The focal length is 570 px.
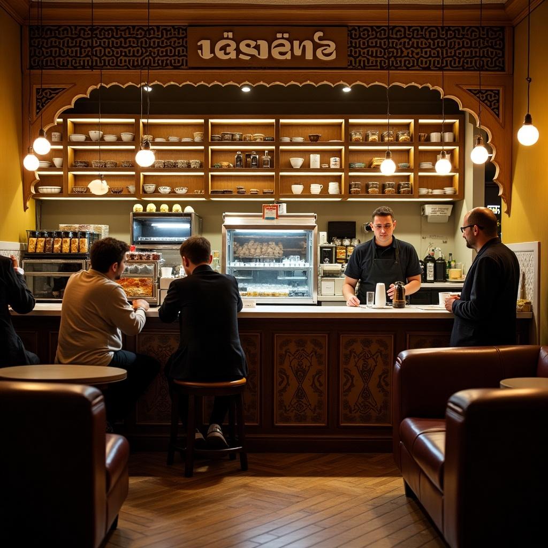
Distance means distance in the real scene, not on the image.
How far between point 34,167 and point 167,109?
273 cm

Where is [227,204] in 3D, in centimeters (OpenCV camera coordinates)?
(-63, -95, 777)

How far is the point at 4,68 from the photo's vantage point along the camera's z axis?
17.3 feet

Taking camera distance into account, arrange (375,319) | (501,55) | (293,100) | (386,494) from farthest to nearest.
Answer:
(293,100) → (501,55) → (375,319) → (386,494)

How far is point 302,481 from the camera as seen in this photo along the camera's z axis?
12.0ft

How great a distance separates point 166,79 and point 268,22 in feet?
3.69

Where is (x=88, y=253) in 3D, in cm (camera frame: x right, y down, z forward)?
(-221, -24, 681)

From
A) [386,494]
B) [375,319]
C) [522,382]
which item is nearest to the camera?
[522,382]

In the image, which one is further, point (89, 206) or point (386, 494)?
point (89, 206)

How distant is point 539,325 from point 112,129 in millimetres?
5783

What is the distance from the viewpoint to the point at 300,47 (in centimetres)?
550

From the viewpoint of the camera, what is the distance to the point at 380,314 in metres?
4.20

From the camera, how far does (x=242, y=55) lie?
18.0 feet

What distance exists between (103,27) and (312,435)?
4260 millimetres

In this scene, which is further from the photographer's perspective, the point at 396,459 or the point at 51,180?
the point at 51,180

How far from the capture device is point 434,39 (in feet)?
18.0

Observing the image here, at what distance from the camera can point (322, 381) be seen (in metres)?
4.26

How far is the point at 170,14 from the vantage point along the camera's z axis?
539 centimetres

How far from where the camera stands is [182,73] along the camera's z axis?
555cm

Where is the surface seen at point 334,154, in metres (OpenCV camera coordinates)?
(0.82, -1.61, 7.67)

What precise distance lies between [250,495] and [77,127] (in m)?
5.90

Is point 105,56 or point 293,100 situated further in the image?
point 293,100

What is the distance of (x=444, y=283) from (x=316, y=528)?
4.89 metres
